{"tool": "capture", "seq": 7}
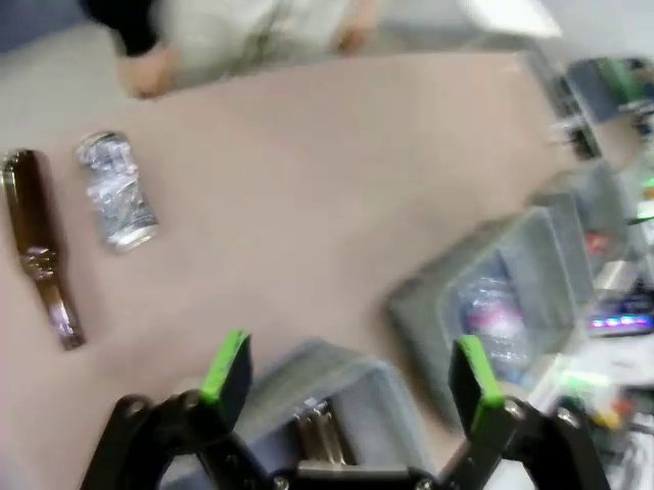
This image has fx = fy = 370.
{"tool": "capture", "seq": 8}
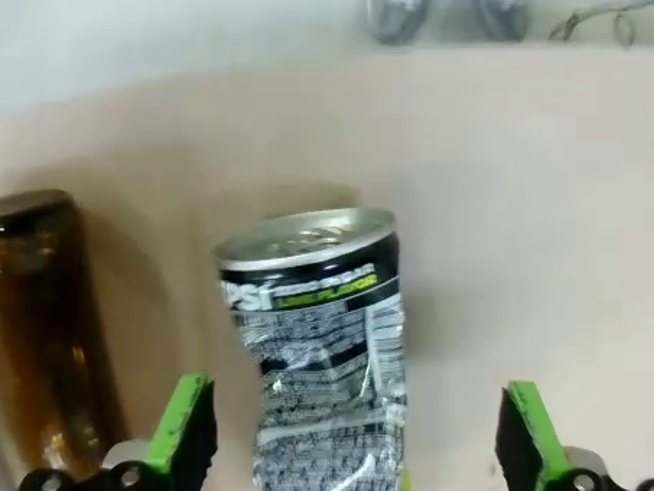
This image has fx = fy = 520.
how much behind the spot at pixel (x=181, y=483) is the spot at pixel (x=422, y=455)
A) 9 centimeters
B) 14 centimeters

A) 9 centimeters

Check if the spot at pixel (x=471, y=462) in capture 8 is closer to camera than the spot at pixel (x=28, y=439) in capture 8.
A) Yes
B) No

B) No

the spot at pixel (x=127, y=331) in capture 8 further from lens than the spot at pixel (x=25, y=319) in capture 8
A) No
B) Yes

B) Yes

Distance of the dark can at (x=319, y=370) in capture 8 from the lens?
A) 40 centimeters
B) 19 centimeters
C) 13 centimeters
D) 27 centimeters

C) 13 centimeters

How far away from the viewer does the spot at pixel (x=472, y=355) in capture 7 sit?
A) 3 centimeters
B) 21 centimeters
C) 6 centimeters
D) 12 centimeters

D) 12 centimeters

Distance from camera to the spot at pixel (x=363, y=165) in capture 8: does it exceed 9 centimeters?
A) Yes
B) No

A) Yes

